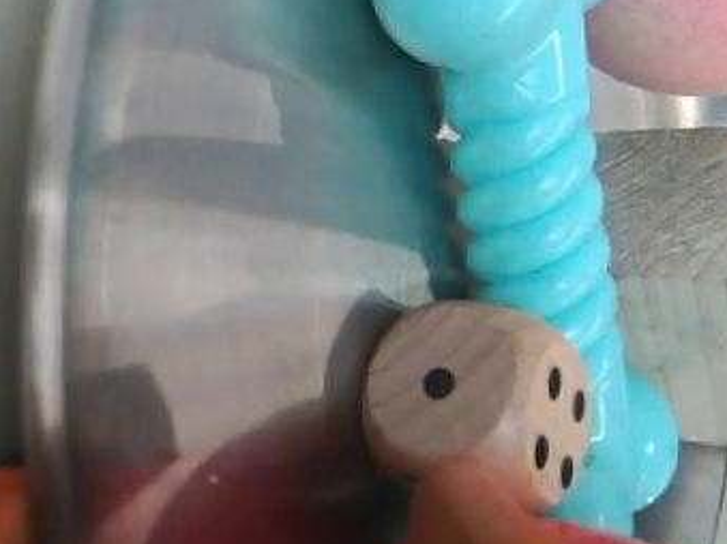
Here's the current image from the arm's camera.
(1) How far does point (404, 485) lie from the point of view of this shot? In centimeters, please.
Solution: 18.7
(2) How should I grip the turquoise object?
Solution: Close the fingers across its narrow ridged middle, between the wider ends.
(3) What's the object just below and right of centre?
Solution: a wooden die
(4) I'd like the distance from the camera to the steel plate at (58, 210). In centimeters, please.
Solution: 11.7
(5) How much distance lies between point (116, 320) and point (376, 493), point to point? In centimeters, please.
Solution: 7.1
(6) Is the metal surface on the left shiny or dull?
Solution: shiny
